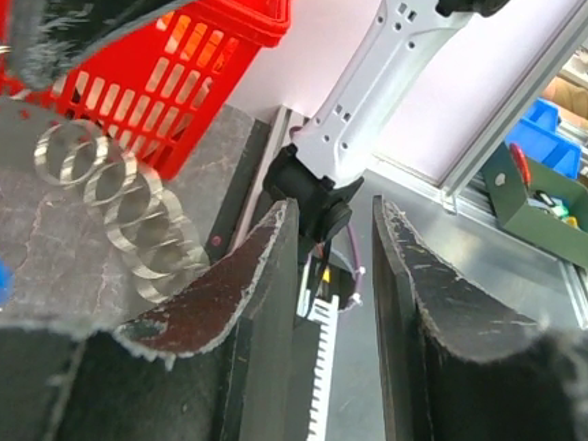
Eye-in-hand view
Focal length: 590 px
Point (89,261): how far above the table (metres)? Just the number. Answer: 0.000
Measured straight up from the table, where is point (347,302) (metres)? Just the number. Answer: 0.000
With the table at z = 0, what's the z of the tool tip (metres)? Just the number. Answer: 0.360
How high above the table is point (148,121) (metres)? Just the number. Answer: 0.078
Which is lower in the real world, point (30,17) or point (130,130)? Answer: point (130,130)
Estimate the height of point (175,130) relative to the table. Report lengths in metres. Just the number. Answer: 0.080
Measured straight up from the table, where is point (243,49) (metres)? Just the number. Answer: 0.203
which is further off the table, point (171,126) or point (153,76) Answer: point (153,76)
